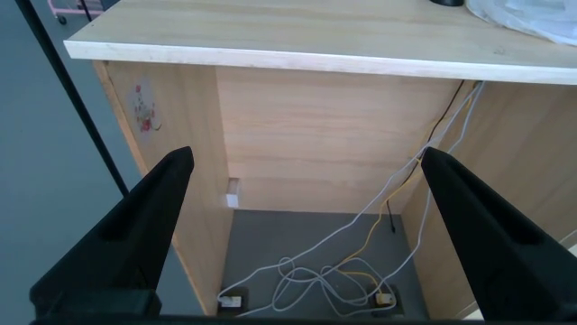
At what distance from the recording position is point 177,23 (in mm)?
324

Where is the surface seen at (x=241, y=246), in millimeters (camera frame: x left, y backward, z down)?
(196, -1212, 306)

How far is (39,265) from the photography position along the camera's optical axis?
1.11 metres

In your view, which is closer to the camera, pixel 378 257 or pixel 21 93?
pixel 378 257

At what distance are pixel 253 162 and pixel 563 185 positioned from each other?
84.6 cm

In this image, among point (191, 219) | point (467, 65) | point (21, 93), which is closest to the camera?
point (467, 65)

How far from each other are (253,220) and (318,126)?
52.6 centimetres

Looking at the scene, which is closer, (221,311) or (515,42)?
(515,42)

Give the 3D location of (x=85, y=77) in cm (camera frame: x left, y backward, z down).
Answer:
(126.3, -184.2, -57.6)

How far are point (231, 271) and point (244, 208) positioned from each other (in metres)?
0.28

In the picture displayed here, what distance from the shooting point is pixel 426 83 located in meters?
0.88

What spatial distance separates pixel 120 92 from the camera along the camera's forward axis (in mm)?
345

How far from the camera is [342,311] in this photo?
1.08 metres

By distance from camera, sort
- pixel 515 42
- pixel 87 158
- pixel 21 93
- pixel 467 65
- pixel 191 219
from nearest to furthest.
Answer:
pixel 467 65, pixel 515 42, pixel 191 219, pixel 87 158, pixel 21 93

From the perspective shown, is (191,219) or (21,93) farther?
(21,93)

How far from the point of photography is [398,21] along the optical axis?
0.37m

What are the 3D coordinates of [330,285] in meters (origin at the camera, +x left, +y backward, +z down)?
(-0.151, -1.133, 0.431)

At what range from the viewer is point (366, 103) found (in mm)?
929

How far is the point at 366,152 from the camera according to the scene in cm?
108.1

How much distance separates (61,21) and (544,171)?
10.215ft

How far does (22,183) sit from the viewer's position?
52.49 inches

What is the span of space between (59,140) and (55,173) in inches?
8.49

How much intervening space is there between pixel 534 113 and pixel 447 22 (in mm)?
463
